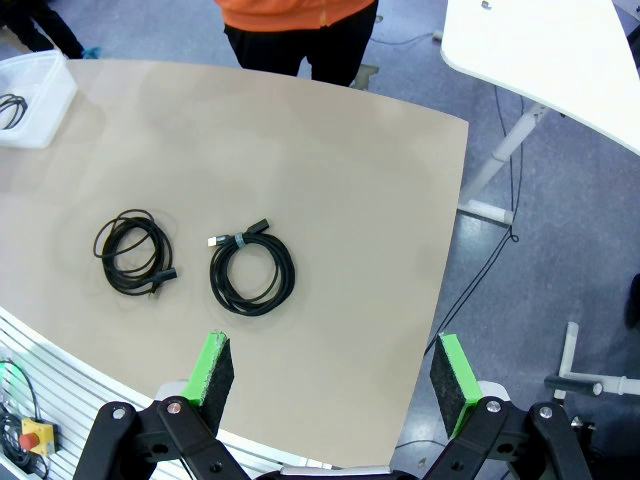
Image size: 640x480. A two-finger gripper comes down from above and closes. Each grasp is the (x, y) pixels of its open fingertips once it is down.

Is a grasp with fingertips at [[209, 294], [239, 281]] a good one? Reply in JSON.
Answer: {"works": true}

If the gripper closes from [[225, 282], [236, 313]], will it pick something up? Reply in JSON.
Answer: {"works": false, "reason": "too_narrow"}

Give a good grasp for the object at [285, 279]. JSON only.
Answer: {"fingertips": [[220, 310], [241, 285]]}

